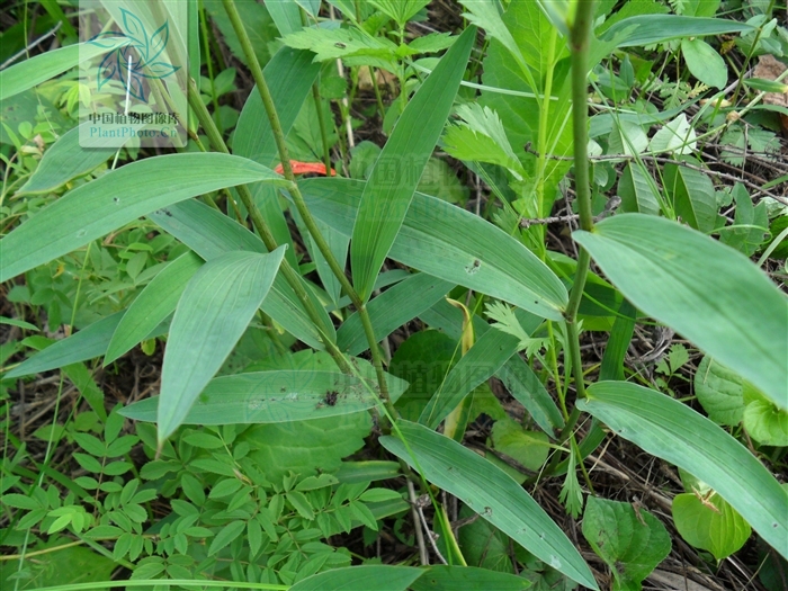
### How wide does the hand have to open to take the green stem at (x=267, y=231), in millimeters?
5 mm.

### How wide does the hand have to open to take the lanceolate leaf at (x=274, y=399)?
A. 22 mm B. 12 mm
A.

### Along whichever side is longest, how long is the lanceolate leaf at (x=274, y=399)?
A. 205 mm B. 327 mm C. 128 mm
C.

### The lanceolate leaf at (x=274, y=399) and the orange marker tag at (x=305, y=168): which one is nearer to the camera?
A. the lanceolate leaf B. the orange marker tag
A.

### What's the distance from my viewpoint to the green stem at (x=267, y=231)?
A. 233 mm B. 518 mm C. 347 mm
C.

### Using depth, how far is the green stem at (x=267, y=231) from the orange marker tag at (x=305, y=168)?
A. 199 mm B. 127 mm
B.

